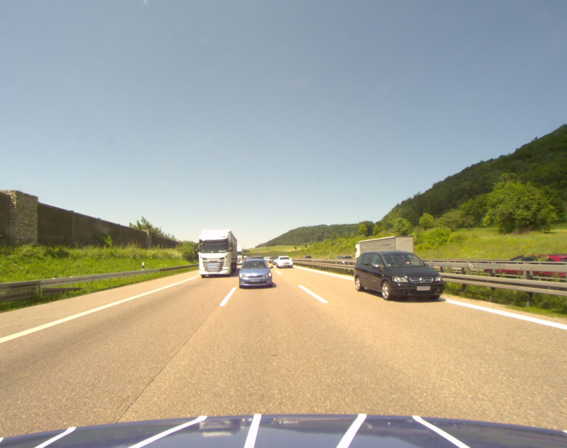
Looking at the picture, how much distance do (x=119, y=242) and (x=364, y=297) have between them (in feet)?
103

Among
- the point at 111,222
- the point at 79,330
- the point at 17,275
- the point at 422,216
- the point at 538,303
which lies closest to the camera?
the point at 79,330

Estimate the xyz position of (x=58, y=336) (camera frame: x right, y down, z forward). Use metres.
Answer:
(-5.19, 2.57, 6.44)

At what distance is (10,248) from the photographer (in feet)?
56.1

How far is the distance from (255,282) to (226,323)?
23.3 ft

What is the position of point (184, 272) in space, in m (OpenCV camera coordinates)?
(-11.50, 5.65, 34.51)

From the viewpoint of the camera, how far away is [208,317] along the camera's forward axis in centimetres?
839

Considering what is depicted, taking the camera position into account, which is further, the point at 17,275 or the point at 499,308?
the point at 17,275

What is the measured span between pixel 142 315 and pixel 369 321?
21.3 feet

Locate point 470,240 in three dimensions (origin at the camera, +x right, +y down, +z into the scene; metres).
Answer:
(29.59, 3.02, 52.30)

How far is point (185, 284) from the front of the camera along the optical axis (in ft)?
62.7

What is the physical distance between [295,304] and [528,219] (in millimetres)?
70360

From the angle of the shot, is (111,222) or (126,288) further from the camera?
(111,222)

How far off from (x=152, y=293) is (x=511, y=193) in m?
75.1

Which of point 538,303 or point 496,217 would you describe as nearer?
point 538,303

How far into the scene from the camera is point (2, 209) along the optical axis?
57.0ft

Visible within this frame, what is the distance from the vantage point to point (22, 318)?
8.49m

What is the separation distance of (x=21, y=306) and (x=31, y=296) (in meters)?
0.63

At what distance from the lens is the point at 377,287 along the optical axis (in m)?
10.8

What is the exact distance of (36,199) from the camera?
20.1 m

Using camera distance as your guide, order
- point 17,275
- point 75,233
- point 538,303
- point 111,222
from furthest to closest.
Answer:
point 111,222
point 75,233
point 17,275
point 538,303

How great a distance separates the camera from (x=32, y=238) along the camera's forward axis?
1933 centimetres

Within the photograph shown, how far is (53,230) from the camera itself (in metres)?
22.1
